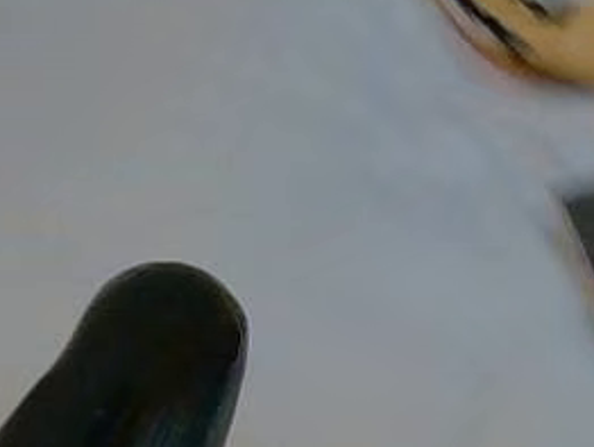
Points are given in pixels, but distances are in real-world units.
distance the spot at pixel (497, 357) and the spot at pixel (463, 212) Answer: 5.9 cm.
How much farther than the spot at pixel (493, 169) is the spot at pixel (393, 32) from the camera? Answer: 6.4 cm.
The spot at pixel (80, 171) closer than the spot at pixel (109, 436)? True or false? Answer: False.
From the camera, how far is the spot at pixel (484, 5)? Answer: 37.1 cm.
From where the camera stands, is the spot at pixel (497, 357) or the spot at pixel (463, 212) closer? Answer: The spot at pixel (497, 357).
